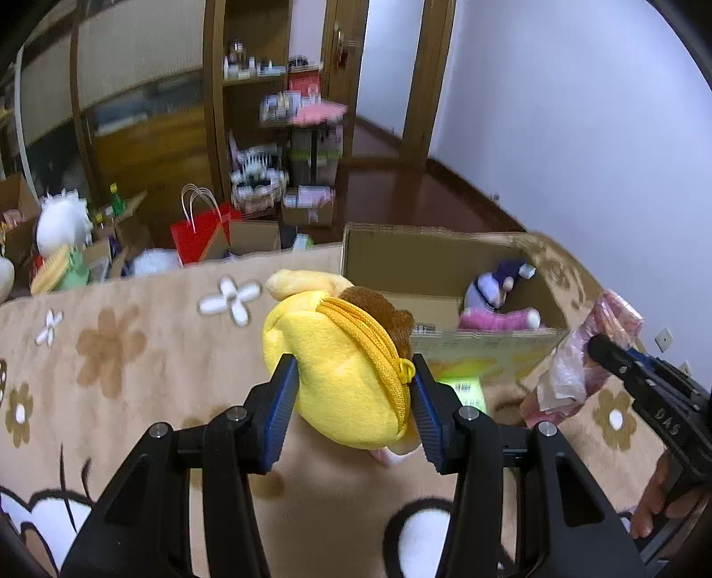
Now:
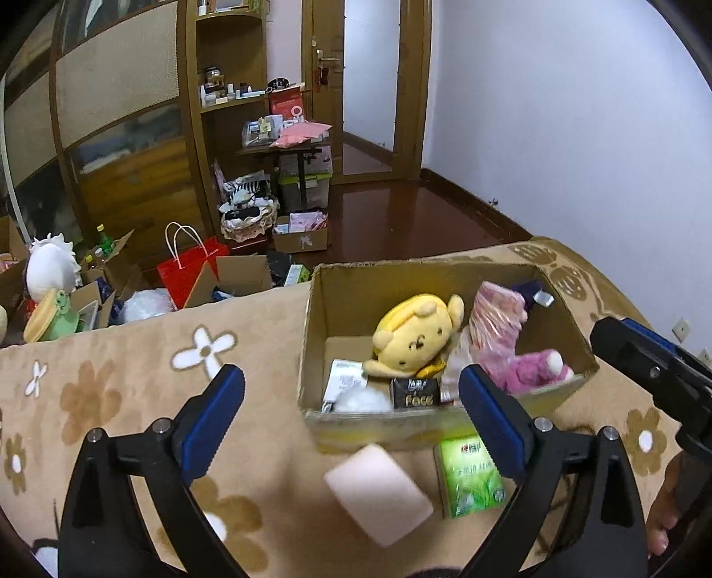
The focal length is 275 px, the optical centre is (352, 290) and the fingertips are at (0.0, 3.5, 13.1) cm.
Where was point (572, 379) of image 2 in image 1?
[547, 333]
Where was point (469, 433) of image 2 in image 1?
[461, 374]
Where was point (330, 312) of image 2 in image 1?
[352, 268]
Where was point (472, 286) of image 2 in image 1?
[469, 259]
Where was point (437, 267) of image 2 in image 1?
[443, 241]
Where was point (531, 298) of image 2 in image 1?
[516, 272]
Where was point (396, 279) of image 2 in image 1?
[409, 246]
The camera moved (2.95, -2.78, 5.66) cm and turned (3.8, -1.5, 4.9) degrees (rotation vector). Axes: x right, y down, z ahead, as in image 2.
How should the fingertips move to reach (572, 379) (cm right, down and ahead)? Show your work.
In image 1: (547, 333)
Lens distortion: too large to triangulate
Depth by eye ≈ 15.0 cm
Right of the camera ≈ 16.7 cm
Down from the camera ≈ 6.8 cm
From the fingertips = (right, down, depth) − fingertips = (16.7, 6.8, 15.0) − (0.0, 3.5, 13.1) = (16.7, 3.3, 1.9) cm
Is that point where the fingertips would close? no
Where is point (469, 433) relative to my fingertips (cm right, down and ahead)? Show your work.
In image 1: (461, 374)
Lens distortion: too large to triangulate
Depth by eye ≈ 19.6 cm
Right of the camera ≈ 9.9 cm
Down from the camera ≈ 12.2 cm
From the fingertips = (right, down, depth) − fingertips = (9.9, 12.2, 19.6) − (0.0, 3.5, 13.1) = (9.9, 8.7, 6.5) cm
Is that point where the fingertips would close? no
